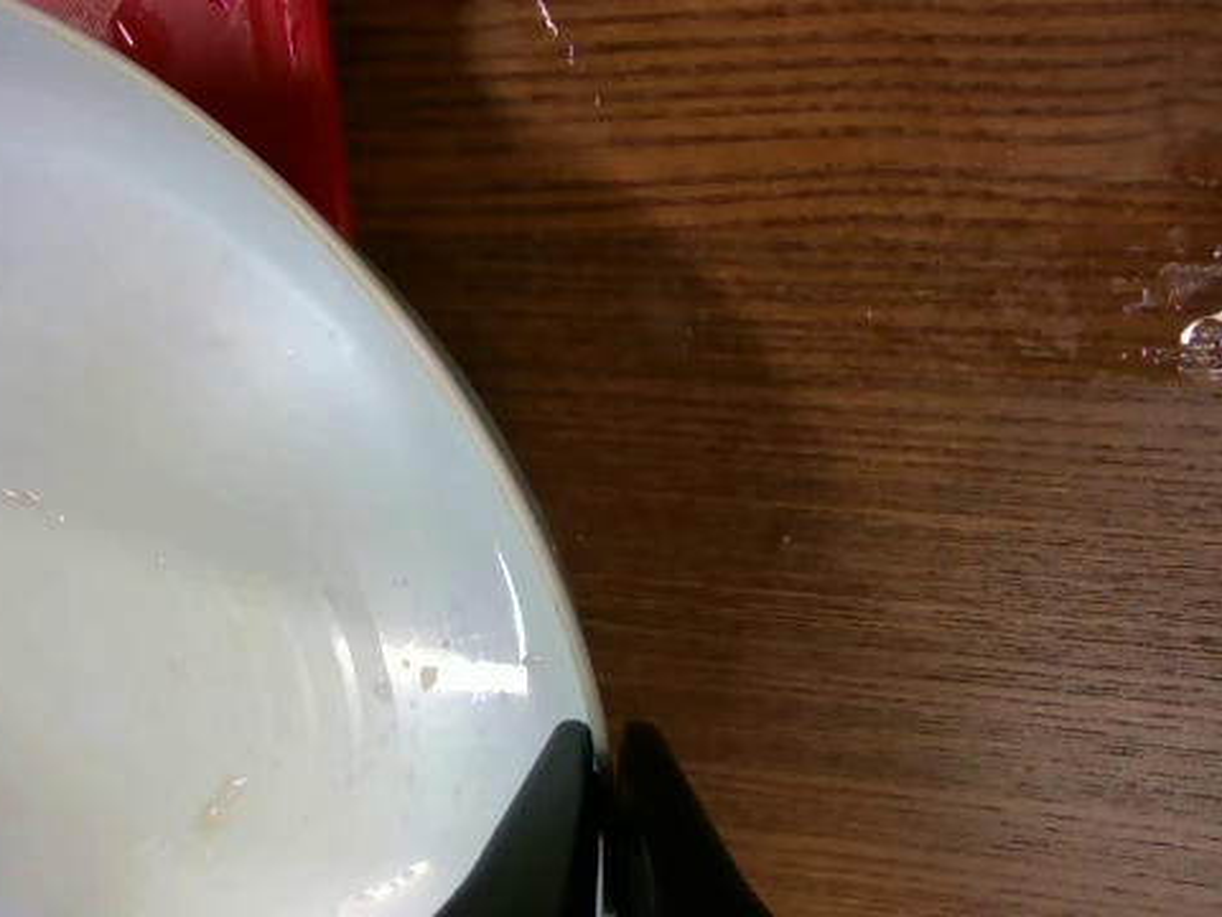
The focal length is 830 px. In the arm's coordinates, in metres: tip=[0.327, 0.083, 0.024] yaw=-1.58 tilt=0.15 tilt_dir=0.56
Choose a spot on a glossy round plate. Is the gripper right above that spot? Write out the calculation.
Glossy round plate: pixel (197, 673)
Where the gripper would land: (625, 616)
Offset right in the picture ≈ -0.061 m
Offset up in the picture ≈ -0.004 m
Picture right, in the arm's axes = (cos(yaw), sin(yaw)) = (cos(-1.58), sin(-1.58)) = (-0.009, -1.000)
Picture up, in the arm's axes = (-sin(yaw), cos(yaw)) = (1.000, -0.009)
Move = offset right × picture right + offset up × picture up = -0.061 × (-0.009, -1.000) + (-0.004) × (1.000, -0.009) = (-0.003, 0.061) m
Target = tip + move = (0.327, 0.083) + (-0.003, 0.061) = (0.324, 0.144) m
Distance to move = √((-0.003)² + 0.061²) = 0.061 m
Lined up (within 0.02 m)? 0.061 ≥ 0.02, so no
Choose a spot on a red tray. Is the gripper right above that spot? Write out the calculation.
Red tray: pixel (238, 52)
Where the gripper would land: (625, 616)
Offset right in the picture ≈ -0.051 m
Offset up in the picture ≈ 0.080 m
Picture right, in the arm's axes = (cos(yaw), sin(yaw)) = (cos(-1.58), sin(-1.58)) = (-0.009, -1.000)
Picture up, in the arm's axes = (-sin(yaw), cos(yaw)) = (1.000, -0.009)
Move = offset right × picture right + offset up × picture up = -0.051 × (-0.009, -1.000) + 0.080 × (1.000, -0.009) = (0.080, 0.050) m
Target = tip + move = (0.327, 0.083) + (0.080, 0.050) = (0.407, 0.133) m
Distance to move = √(0.080² + 0.050²) = 0.094 m
Lined up (within 0.02 m)? 0.094 ≥ 0.02, so no
